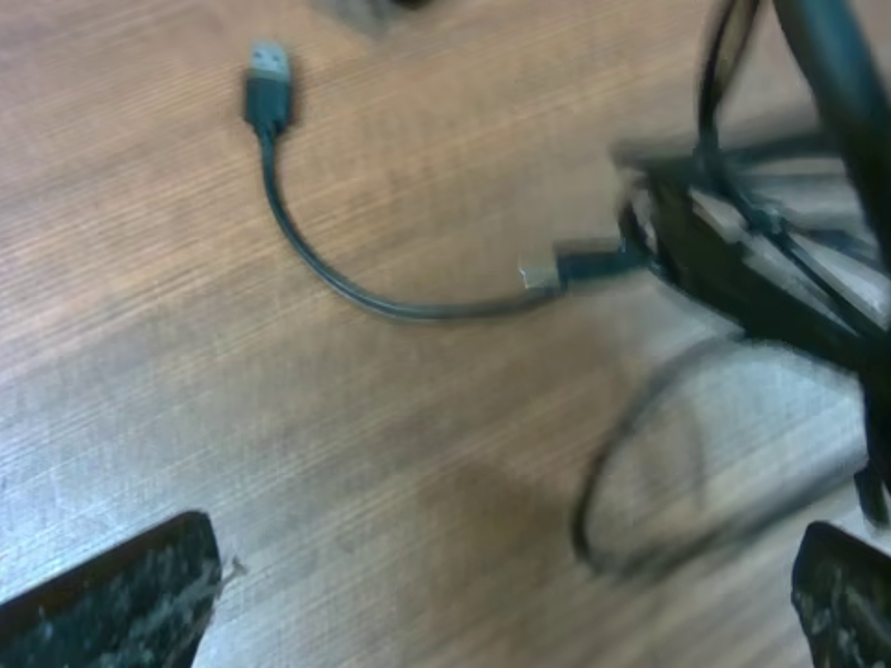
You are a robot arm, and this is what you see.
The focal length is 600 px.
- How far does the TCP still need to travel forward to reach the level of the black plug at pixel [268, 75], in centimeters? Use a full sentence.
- To be level with the black plug at pixel [268, 75], the gripper must still advance 15.3 centimeters.
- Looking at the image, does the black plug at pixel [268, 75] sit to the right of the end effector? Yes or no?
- no
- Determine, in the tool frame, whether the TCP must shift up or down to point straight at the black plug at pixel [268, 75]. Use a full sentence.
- For pointing at the black plug at pixel [268, 75], the required vertical shift in the gripper's own frame is up.
